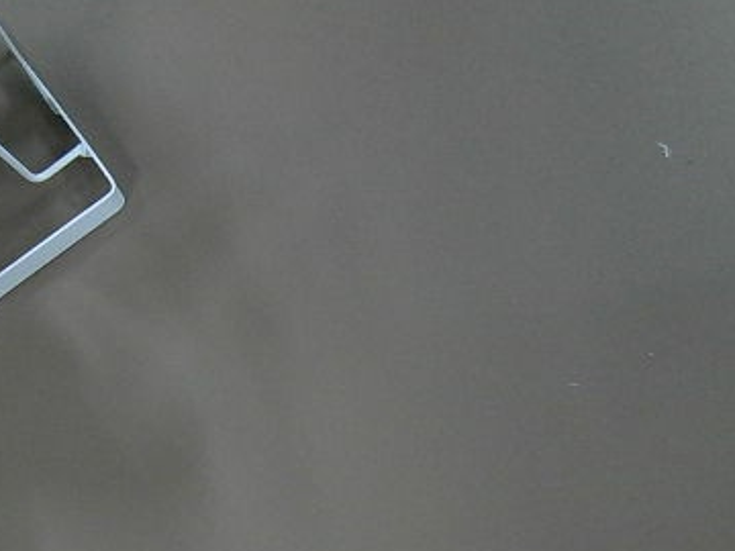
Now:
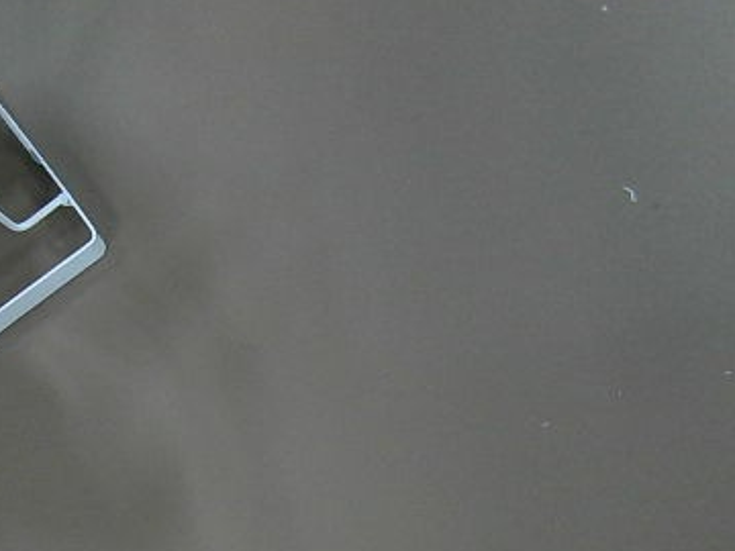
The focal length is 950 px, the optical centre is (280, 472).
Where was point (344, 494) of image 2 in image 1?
[366, 454]
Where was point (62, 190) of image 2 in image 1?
[80, 140]
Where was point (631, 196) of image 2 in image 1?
[665, 152]
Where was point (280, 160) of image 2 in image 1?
[305, 111]
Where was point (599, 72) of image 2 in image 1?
[634, 23]
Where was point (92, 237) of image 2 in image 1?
[111, 189]
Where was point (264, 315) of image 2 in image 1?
[286, 270]
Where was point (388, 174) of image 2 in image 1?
[416, 127]
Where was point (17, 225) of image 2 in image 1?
[34, 176]
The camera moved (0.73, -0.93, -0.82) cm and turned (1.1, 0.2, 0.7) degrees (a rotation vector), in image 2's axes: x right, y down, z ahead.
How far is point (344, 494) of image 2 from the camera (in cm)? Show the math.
In image 1: (366, 454)
Lens distortion: small
With the camera's turn undone = (366, 454) rotated by (-1.1, -0.2, -0.7) degrees = (363, 471)
Shift in y = 471 − 494 = -23 px
Pixels from centre = 471 − 472 = -1 px
Depth = (focal length × move down − pixels from centre × move ahead) ÷ shift = (950 × (-0.93) − (-1) × (-0.82)) ÷ (-23) = (-883.5 − 0.82) ÷ (-23) = -884.32 ÷ (-23) = 38.4 cm
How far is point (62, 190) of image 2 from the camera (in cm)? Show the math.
In image 1: (80, 140)
Lens distortion: small
With the camera's turn undone = (80, 140) rotated by (-1.1, -0.2, -0.7) degrees = (74, 163)
Shift in y = 163 − 190 = -27 px
Pixels from centre = 163 − 472 = -309 px
Depth = (focal length × move down − pixels from centre × move ahead) ÷ shift = (950 × (-0.93) − (-309) × (-0.82)) ÷ (-27) = (-883.5 − 253.38) ÷ (-27) = -1136.88 ÷ (-27) = 42.1 cm
